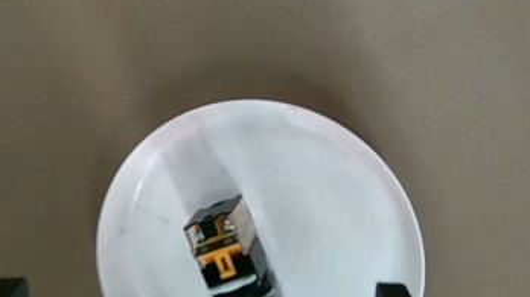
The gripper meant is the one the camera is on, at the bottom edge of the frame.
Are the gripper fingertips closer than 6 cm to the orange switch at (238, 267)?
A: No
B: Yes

A

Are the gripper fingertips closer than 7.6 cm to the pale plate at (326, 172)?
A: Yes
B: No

B

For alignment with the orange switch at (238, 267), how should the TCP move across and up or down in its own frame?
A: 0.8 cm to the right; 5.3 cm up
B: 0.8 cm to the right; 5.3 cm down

B

